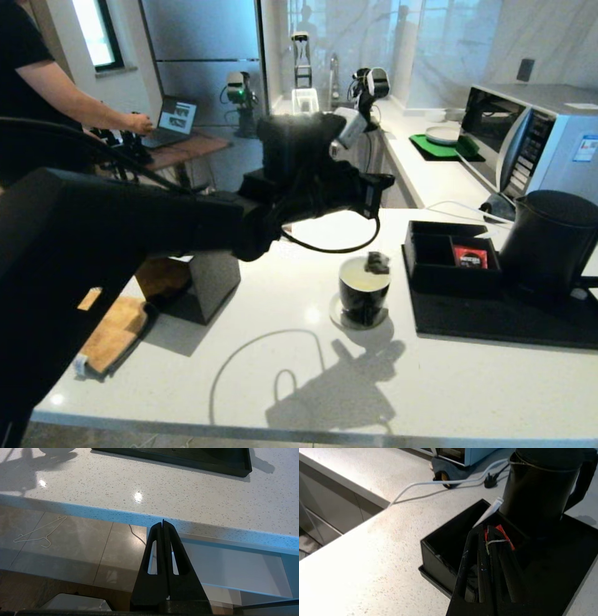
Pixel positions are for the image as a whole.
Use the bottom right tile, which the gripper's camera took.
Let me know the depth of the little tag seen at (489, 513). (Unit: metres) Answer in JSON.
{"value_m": 0.417}
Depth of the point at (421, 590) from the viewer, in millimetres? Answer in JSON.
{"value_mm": 391}
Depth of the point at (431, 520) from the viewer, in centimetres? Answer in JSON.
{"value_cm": 52.7}
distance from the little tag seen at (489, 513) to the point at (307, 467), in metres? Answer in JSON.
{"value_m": 0.783}
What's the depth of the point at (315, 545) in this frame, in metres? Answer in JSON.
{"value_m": 1.565}
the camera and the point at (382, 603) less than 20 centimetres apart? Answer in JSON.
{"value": false}
